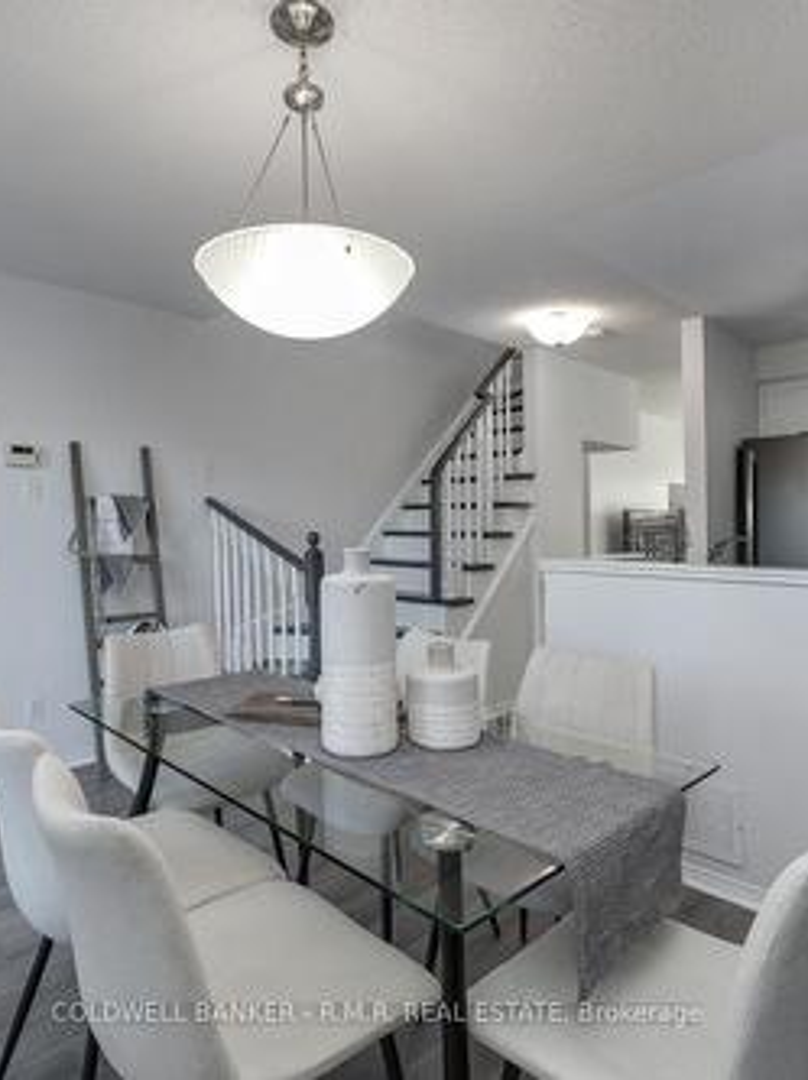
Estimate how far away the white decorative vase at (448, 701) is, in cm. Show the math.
Endpoints: (443, 637), (443, 751)
Physical size ≈ 25.8 cm
Size in the image = 751 - 637 = 114 px
Focal length ≈ 710 px
Depth = focal length × physical size / size in the image = 710 × 25.8 / 114 = 160.7 cm
